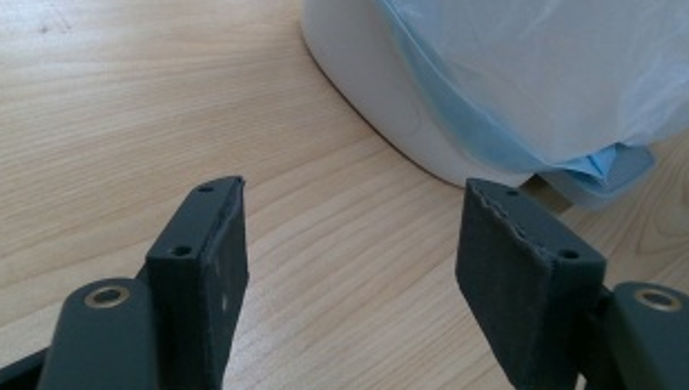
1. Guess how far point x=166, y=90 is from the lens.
About 238 millimeters
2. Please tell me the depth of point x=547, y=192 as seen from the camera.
About 271 millimeters
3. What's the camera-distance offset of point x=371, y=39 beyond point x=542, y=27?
About 74 millimeters
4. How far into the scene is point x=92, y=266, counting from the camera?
About 171 millimeters
